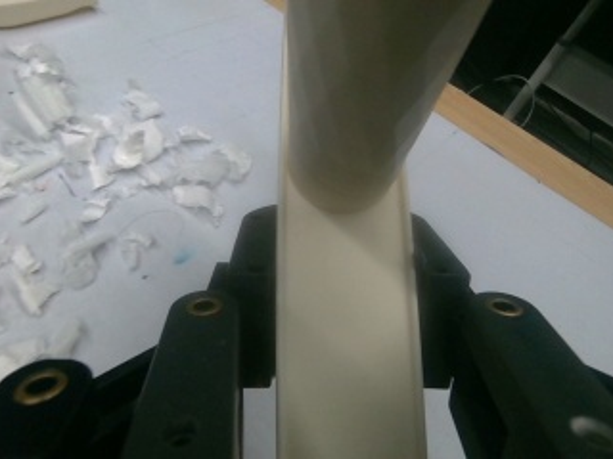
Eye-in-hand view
Out of the cream brush near (347,287) and the spot at pixel (98,81), the one further from the camera is the spot at pixel (98,81).
The offset in depth of the spot at pixel (60,335) relative to the spot at pixel (355,165) is 11.0 cm.
The distance between the lens and the spot at pixel (37,131) is 26.6 cm.
From where the picture was taken, the spot at pixel (567,125) is about 150.8 cm away.
From the lens, the spot at pixel (353,437) is about 7.1 cm away.
